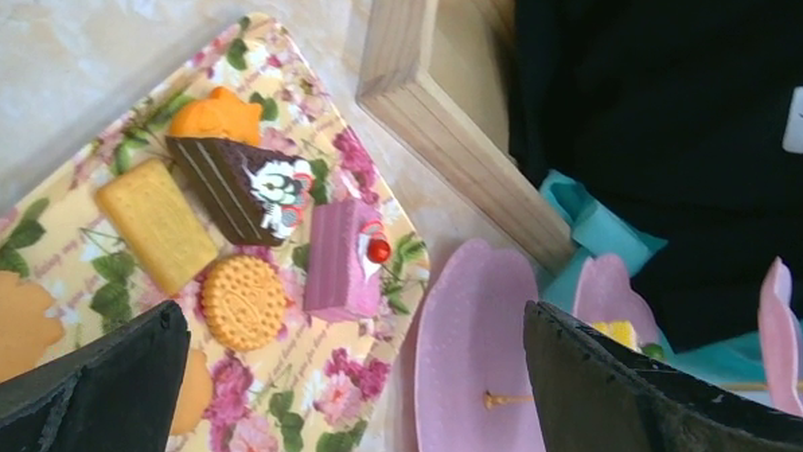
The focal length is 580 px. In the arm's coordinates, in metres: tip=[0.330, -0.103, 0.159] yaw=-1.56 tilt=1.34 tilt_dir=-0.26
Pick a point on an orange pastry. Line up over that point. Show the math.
Orange pastry: at (219, 117)
Where the gripper would land: (92, 363)
Gap right in the picture ≈ 0.033 m
Gap up in the picture ≈ 0.122 m
Picture right, in the arm's axes = (cos(yaw), sin(yaw)) = (cos(-1.56), sin(-1.56)) = (0.011, -1.000)
Picture up, in the arm's axes = (-sin(yaw), cos(yaw)) = (1.000, 0.011)
Move = gap right × picture right + gap up × picture up = 0.033 × (0.011, -1.000) + 0.122 × (1.000, 0.011) = (0.122, -0.032) m
Goal = tip + move = (0.330, -0.103) + (0.122, -0.032) = (0.452, -0.135) m
Distance to move = √(0.122² + (-0.032)²) = 0.126 m
Lined up already (within 0.02 m)? 0.126 ≥ 0.02, so no
